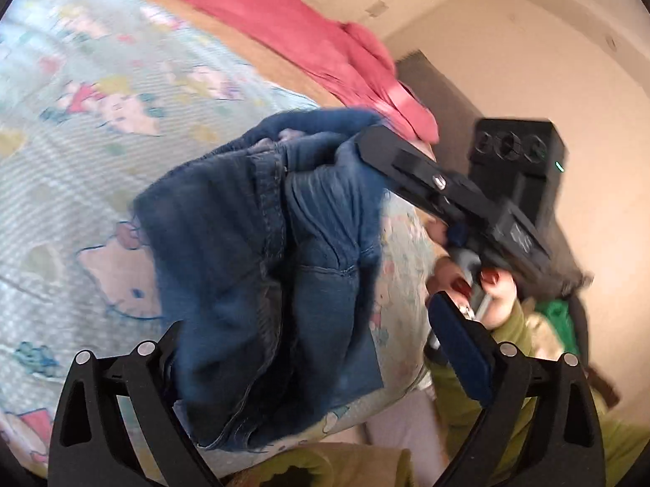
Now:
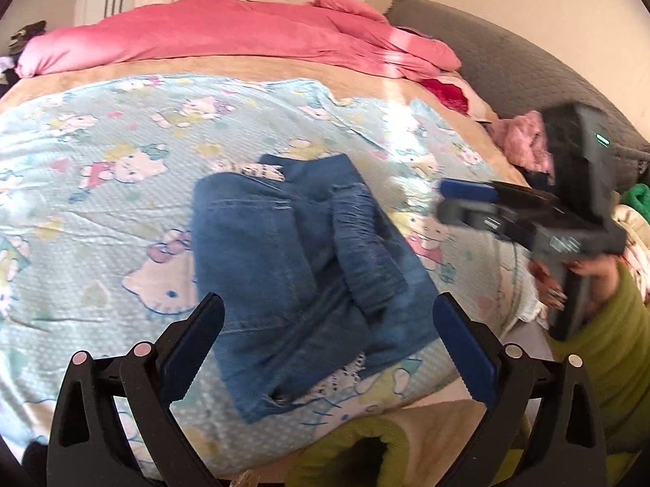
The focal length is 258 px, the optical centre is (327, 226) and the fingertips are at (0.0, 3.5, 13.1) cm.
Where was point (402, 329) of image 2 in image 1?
[346, 379]
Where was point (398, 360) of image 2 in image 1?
[339, 406]
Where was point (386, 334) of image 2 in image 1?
[334, 382]
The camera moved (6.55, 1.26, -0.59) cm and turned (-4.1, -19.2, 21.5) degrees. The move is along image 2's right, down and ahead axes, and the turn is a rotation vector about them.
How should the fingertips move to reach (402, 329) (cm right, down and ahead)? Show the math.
Same point in image 1: (346, 379)
Lens distortion: noticeable, but triangulation still works here
Corrected for the turn = (346, 379) rotated by (4.1, 19.2, -21.5) degrees = (493, 337)
Disparity in x = 493 - 402 = 91 px
Pixels from centre = 493 - 327 = 166 px
Depth = (focal length * move right - pixels from centre * move ahead) / disparity = (258 * 6.55 - 166 * (-0.59)) / 91 = (1689.9 - (-97.94)) / 91 = 1787.84 / 91 = 19.6 cm
Right of the camera: about 6.3 cm
Down from the camera: about 8.7 cm
From the fingertips = (right, down, depth) - fingertips = (6.3, 8.7, 19.6) - (0.0, 3.5, 13.1) = (6.3, 5.2, 6.5) cm
Between the fingers? no
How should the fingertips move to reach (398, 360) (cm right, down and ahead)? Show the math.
Same point in image 1: (339, 406)
Lens distortion: too large to triangulate
Depth: about 17.0 cm
Right of the camera: about 5.3 cm
Down from the camera: about 10.0 cm
From the fingertips = (right, down, depth) - fingertips = (5.3, 10.0, 17.0) - (0.0, 3.5, 13.1) = (5.3, 6.5, 3.9) cm
Between the fingers? no
